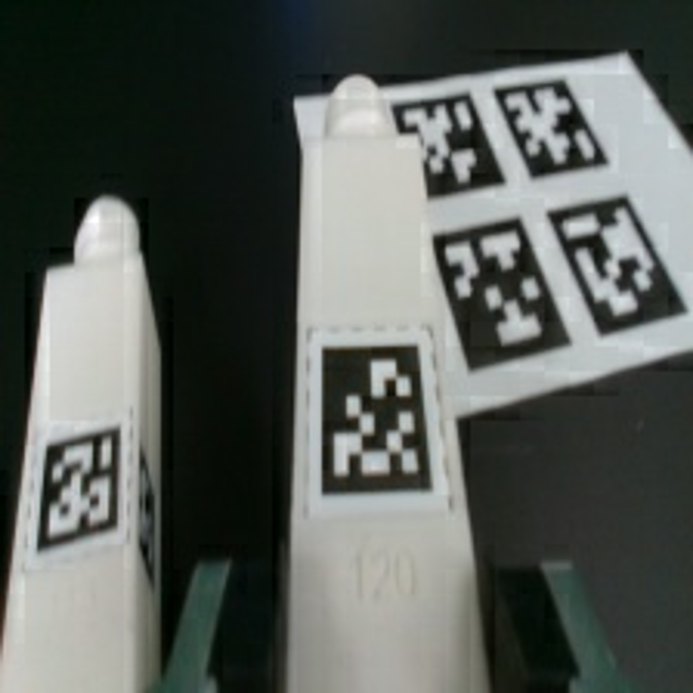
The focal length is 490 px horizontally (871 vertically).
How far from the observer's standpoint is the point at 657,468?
18.8 centimetres

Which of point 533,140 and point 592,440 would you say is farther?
point 533,140

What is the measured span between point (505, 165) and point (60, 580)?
0.723 ft

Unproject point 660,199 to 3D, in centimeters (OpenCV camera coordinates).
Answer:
(16.0, -4.1, 25.4)

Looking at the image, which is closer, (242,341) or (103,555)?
(103,555)

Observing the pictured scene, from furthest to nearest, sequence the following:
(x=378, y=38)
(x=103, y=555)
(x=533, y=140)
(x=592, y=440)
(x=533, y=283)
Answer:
(x=378, y=38), (x=533, y=140), (x=533, y=283), (x=592, y=440), (x=103, y=555)

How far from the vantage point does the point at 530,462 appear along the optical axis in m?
0.185

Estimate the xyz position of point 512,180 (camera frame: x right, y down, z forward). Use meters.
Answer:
(0.082, -0.046, 0.251)

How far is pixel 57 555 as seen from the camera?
12.6 centimetres

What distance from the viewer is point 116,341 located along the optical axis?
6.08 inches

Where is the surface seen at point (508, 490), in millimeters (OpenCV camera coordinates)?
(58, 31, 179)

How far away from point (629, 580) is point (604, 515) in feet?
0.048

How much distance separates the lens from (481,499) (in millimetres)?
177

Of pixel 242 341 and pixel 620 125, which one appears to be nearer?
pixel 242 341

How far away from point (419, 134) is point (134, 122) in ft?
0.483

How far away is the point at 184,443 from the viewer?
17.8 cm

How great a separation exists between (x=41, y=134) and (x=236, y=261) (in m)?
0.111

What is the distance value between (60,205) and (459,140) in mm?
195

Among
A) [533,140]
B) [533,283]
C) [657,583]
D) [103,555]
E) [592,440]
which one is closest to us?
[103,555]

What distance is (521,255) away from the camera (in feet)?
0.754

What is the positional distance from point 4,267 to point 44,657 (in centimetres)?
12.9

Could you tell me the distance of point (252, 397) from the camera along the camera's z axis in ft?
0.616

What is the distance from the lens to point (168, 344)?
0.195 meters
